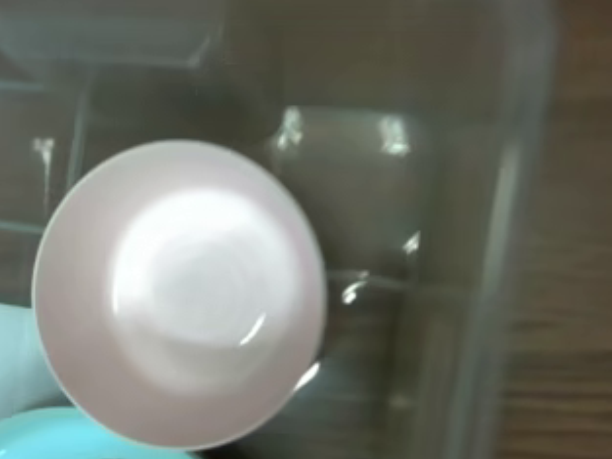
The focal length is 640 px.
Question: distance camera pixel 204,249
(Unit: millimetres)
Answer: 249 mm

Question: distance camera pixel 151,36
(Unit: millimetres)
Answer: 222 mm

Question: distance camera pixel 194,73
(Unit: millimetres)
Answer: 256 mm

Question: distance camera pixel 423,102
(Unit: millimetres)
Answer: 267 mm

